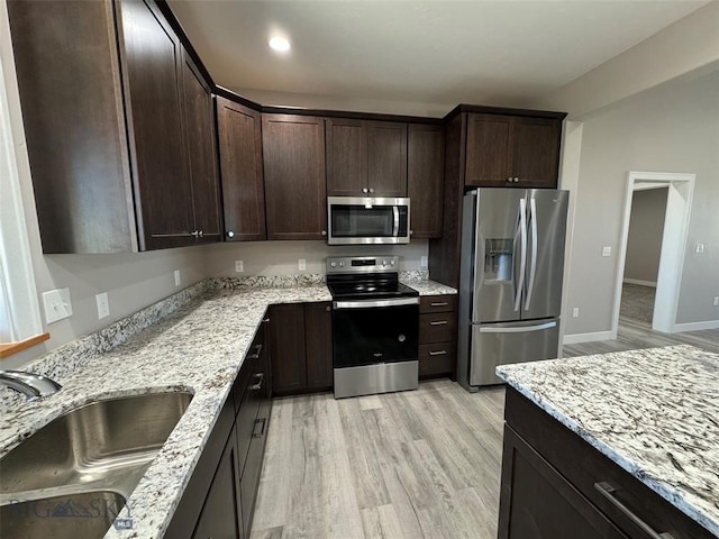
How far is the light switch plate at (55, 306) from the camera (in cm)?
108.3
